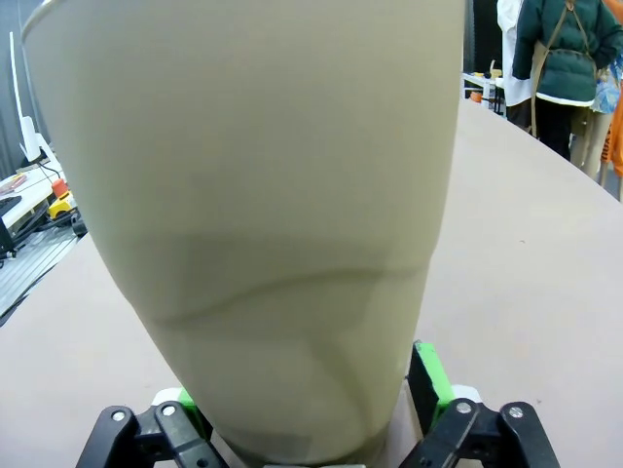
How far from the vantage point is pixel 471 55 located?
3.242 m

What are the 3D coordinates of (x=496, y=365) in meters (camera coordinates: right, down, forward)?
(0.095, 0.061, 0.159)

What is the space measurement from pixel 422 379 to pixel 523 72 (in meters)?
1.942

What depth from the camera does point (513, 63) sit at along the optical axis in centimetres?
149.7

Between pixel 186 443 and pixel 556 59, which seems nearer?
pixel 186 443

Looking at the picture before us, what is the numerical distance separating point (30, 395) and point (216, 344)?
186 millimetres

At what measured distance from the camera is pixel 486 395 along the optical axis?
14.5 centimetres

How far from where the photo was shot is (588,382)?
0.444 feet

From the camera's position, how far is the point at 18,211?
678 millimetres

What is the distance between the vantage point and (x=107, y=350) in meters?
0.188

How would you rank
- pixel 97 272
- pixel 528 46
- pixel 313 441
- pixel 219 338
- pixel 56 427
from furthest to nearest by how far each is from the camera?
pixel 528 46 > pixel 97 272 > pixel 56 427 > pixel 313 441 > pixel 219 338

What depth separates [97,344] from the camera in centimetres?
19.3

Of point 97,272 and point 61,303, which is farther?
point 97,272

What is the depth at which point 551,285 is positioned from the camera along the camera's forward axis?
202 millimetres

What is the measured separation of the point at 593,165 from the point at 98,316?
7.366ft

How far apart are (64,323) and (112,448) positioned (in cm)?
19.1

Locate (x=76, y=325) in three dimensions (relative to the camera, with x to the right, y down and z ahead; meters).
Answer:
(-0.169, 0.056, 0.209)

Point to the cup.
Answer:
(264, 195)
